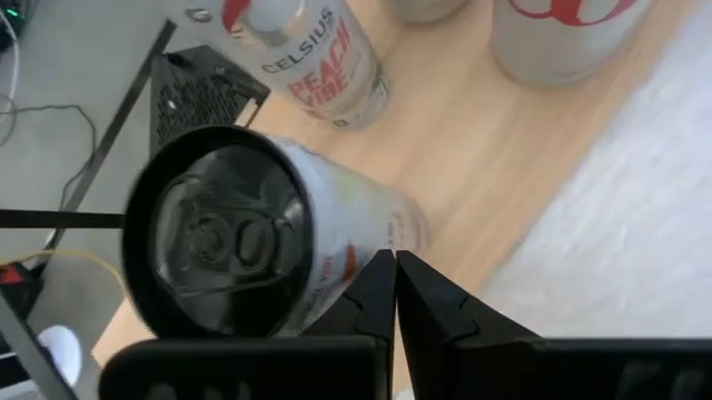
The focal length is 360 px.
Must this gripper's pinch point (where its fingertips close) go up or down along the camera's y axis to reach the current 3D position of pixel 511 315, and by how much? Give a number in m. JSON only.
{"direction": "down", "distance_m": 0.054}

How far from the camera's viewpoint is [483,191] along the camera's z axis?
0.204 meters

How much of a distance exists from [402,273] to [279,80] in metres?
0.109

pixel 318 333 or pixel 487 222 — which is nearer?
pixel 318 333

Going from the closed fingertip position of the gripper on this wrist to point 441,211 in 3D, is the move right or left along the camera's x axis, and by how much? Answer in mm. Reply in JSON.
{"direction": "right", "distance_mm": 37}

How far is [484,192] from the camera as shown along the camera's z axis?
8.00 inches

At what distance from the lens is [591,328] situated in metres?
0.220

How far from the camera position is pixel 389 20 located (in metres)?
0.232

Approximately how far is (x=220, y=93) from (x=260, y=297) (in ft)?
2.148

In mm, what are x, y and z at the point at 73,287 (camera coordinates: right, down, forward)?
(-1145, 334, 1431)

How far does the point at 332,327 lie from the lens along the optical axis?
0.203ft

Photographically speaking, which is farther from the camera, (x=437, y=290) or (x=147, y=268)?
(x=147, y=268)

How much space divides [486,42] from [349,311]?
0.199 metres

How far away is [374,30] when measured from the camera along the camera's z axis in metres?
0.235

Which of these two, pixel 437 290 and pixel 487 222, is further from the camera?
pixel 487 222

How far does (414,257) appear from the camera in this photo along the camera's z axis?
9.9 centimetres

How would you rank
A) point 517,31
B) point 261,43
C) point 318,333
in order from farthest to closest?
point 517,31, point 261,43, point 318,333

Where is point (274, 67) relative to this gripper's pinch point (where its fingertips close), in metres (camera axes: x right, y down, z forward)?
(-0.045, -0.075, 0.036)

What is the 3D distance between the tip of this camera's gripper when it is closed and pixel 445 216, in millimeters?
108

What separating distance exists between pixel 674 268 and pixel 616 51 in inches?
5.12

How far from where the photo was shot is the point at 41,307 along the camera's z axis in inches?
58.51

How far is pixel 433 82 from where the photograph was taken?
8.62 inches

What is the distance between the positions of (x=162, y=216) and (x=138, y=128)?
66.19 inches

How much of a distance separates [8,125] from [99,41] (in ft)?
2.316

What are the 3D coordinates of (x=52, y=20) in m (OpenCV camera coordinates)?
(-1.514, -0.908, 1.765)

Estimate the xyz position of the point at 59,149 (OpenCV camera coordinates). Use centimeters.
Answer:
(-140.7, -25.7, 167.3)

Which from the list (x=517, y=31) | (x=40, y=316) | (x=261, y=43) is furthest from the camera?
(x=40, y=316)
